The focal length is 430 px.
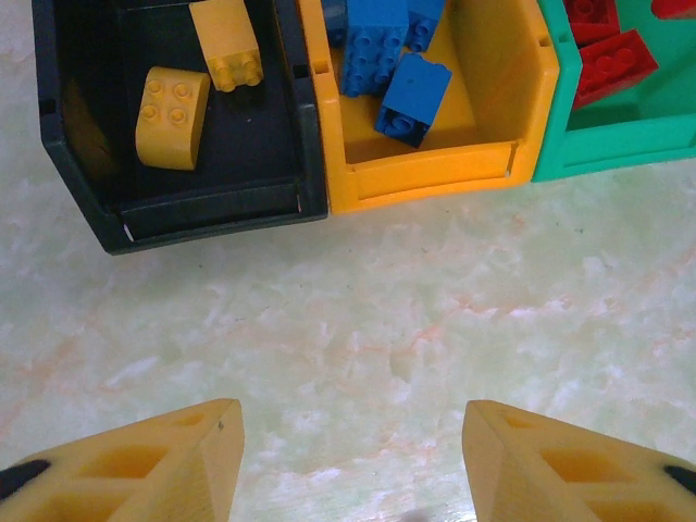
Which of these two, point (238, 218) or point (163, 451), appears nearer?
point (163, 451)

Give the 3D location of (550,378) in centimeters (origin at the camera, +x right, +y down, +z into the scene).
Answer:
(12.4, 7.3, 26.0)

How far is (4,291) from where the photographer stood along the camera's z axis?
24.4 cm

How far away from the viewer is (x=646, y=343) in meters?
0.269

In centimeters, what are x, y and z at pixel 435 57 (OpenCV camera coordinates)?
(6.0, -14.0, 29.1)

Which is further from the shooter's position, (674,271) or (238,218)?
(674,271)

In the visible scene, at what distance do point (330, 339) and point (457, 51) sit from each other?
211 millimetres

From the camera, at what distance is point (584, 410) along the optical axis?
258mm

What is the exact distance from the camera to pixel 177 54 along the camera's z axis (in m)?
0.277

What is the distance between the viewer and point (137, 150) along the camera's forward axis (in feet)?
0.819

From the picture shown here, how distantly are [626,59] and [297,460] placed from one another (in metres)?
0.327

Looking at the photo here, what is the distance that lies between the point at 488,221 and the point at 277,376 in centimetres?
16.4

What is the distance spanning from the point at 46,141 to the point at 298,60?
11.7 cm

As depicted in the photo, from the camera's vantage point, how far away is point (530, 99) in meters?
0.221

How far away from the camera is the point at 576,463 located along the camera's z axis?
0.070 m

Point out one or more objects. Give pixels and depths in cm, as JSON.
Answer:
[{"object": "black bin", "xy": [65, 163], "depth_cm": 18.9}]

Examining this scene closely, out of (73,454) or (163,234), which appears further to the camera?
(163,234)

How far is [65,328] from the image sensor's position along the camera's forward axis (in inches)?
9.56
